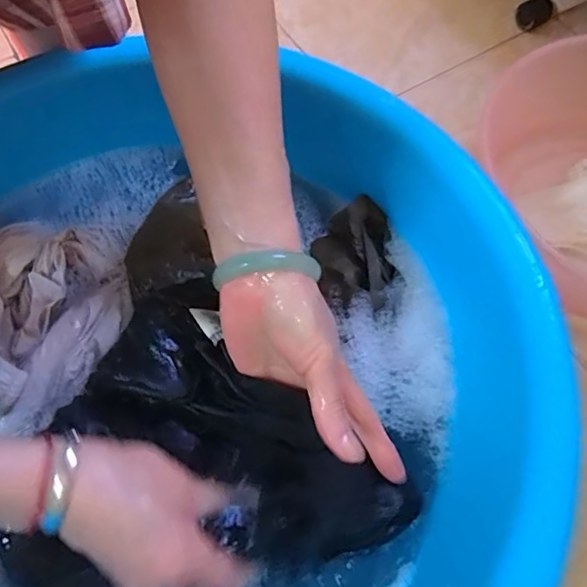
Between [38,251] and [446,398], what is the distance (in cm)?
33.2

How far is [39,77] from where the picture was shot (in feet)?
1.432

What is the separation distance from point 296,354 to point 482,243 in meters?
0.145

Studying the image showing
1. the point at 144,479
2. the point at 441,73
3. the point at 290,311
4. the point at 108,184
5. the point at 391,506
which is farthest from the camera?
the point at 441,73

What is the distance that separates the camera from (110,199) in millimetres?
455

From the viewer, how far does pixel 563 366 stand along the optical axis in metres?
0.320

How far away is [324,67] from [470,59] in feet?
1.052

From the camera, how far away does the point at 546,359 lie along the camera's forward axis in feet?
1.057

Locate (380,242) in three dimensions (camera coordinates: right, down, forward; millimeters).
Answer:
(68, -40, 430)

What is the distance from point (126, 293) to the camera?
0.424 m

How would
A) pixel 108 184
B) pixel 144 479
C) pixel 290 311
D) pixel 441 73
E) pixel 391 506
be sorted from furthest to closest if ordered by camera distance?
pixel 441 73, pixel 108 184, pixel 391 506, pixel 290 311, pixel 144 479

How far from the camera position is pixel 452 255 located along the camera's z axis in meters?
0.388

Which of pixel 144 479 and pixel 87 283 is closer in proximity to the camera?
pixel 144 479

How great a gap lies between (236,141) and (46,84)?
24.4cm

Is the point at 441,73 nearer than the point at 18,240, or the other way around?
the point at 18,240

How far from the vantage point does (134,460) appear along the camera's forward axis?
291 mm

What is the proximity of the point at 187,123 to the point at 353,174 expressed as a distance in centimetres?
16.7

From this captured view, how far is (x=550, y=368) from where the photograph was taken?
1.046 ft

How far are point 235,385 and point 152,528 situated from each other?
104 mm

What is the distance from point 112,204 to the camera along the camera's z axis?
45.3cm

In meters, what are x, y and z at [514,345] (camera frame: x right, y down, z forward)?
(0.131, 0.030, 0.333)

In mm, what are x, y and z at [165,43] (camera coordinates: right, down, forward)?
(-73, -143, 300)
